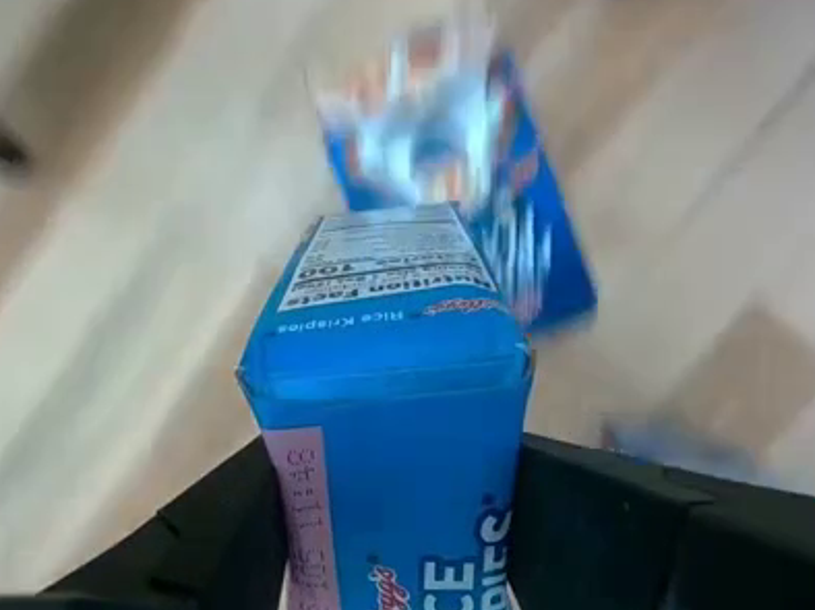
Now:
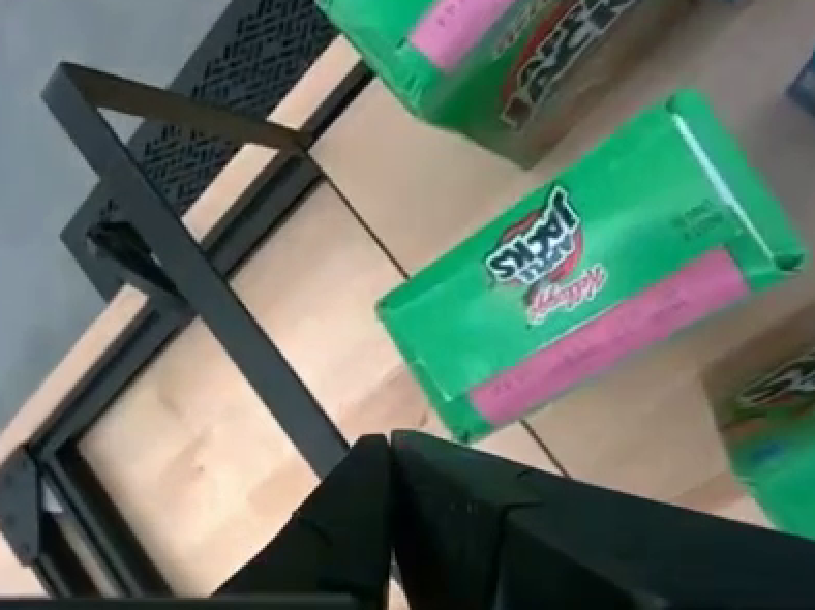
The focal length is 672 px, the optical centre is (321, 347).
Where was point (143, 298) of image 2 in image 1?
out of view
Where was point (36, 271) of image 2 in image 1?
out of view
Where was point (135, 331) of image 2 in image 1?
out of view
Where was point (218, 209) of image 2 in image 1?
out of view
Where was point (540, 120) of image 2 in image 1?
out of view
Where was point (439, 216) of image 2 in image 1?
out of view
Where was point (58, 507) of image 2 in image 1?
out of view
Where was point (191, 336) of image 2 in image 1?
out of view
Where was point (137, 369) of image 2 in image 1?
out of view
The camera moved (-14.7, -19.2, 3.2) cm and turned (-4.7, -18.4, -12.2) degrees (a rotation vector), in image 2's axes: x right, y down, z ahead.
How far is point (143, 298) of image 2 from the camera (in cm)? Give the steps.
Same point in image 1: out of view, so can't triangulate
Estimated depth ~ 37.2 cm
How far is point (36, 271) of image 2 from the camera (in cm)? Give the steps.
Same point in image 1: out of view, so can't triangulate
Estimated depth ~ 151.9 cm
